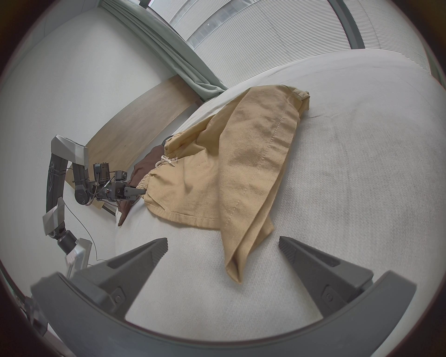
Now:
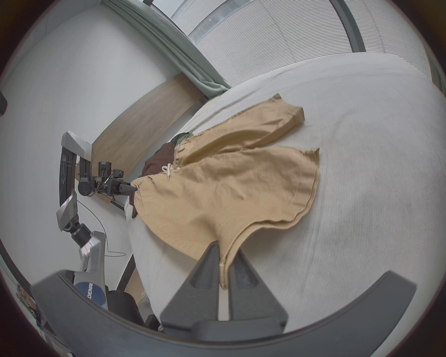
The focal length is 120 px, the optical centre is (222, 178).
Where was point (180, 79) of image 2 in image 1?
[175, 81]
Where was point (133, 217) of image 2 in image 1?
[119, 225]
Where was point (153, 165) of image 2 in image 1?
[141, 169]
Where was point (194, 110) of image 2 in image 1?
[190, 113]
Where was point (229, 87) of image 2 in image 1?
[226, 88]
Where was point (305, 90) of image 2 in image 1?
[306, 81]
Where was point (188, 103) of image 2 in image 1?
[184, 105]
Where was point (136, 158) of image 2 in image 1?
[128, 162]
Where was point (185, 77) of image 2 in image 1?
[181, 79]
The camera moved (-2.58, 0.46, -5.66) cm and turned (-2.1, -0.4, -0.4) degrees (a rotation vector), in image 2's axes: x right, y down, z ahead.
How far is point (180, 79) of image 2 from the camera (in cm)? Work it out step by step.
In image 1: (175, 81)
Lens distortion: too large to triangulate
Depth by eye ≈ 105.9 cm
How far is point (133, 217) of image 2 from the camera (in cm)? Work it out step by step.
In image 1: (119, 225)
Lens distortion: too large to triangulate
Depth by eye ≈ 46.7 cm
